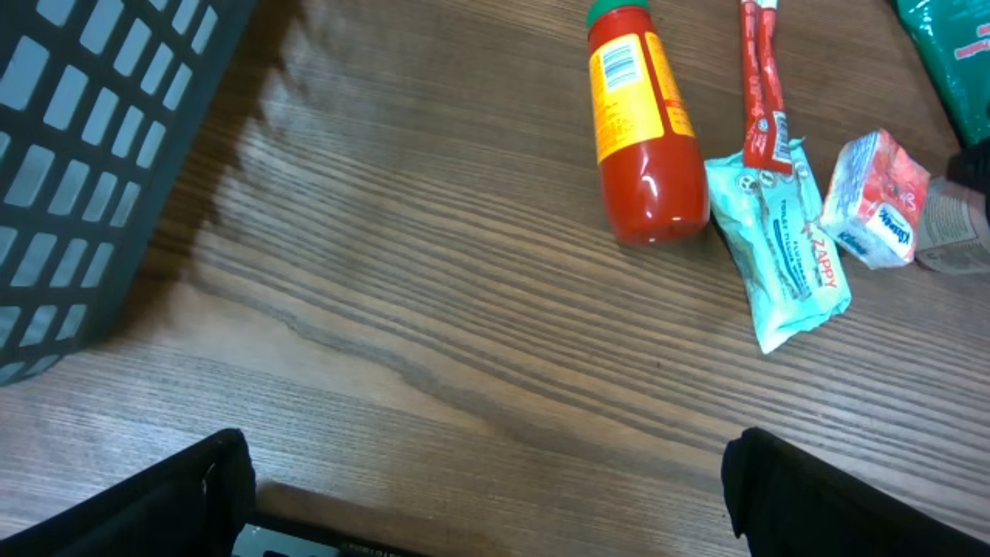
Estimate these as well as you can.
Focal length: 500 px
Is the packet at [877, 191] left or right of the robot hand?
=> right
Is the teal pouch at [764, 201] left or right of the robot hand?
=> right
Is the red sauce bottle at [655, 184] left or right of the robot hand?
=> right
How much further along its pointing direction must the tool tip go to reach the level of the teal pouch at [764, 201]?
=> 0.232 m
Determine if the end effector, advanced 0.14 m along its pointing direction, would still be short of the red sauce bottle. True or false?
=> true
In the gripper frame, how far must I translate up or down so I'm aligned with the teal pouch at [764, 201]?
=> down: 0.021 m
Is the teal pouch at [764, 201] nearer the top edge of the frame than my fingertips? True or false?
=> true
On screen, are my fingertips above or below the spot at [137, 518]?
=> above
